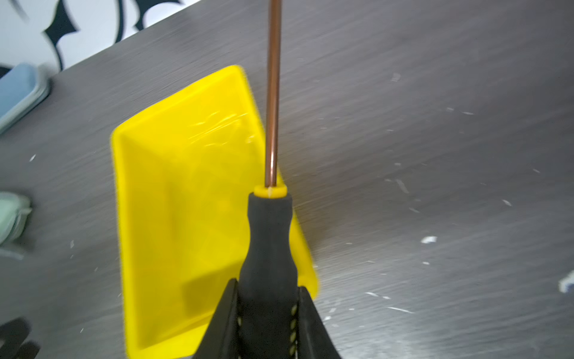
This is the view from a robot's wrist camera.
Going straight from the shallow bright yellow plastic bin at (x=173, y=217) to the surface at (x=97, y=284) covers 16.3 cm.
A straight line from the surface at (x=86, y=328) to the surface at (x=126, y=97) would be 35.5 cm long.
The shallow bright yellow plastic bin at (x=173, y=217) sits 27.0 cm from the camera.
Ranking the surface at (x=410, y=62) and the surface at (x=126, y=97) by depth, the farther comes out as the surface at (x=126, y=97).
The surface at (x=86, y=328) lies at roughly 28.6 cm from the camera.
